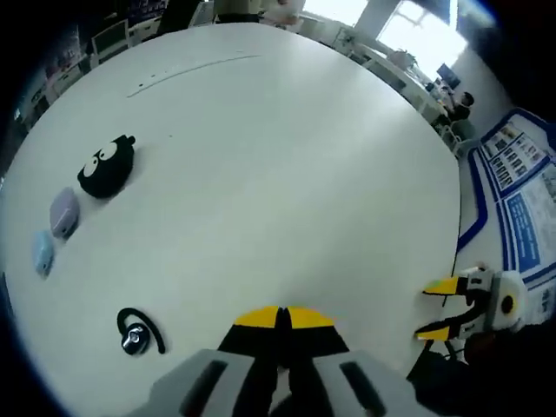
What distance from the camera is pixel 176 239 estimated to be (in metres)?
0.13

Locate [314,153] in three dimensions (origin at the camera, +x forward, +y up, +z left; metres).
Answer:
(0.200, 0.076, -0.038)

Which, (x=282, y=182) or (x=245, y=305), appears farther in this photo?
(x=282, y=182)

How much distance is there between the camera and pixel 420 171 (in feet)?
0.87

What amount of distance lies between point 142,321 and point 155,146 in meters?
0.17

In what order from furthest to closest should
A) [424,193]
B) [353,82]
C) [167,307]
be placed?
[353,82]
[424,193]
[167,307]

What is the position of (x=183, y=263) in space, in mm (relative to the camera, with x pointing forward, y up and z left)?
(128, -35, 78)

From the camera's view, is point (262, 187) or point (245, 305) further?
point (262, 187)

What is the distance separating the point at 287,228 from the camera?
0.16 meters

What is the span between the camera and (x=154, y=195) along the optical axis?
139 millimetres

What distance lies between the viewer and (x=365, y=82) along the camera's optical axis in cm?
36.7

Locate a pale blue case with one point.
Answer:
[43,250]

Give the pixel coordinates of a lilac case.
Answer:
(62,212)

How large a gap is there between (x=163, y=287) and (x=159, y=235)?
0.04 metres

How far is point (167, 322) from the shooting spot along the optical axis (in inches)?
4.21

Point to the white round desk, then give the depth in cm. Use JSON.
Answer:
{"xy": [287, 165], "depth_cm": 18.4}

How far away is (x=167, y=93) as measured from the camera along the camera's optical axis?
18.8 centimetres

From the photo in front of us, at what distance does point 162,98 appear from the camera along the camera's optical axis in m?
0.18

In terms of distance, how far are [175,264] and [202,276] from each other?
0.03m

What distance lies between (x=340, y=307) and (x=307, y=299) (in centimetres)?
3.5
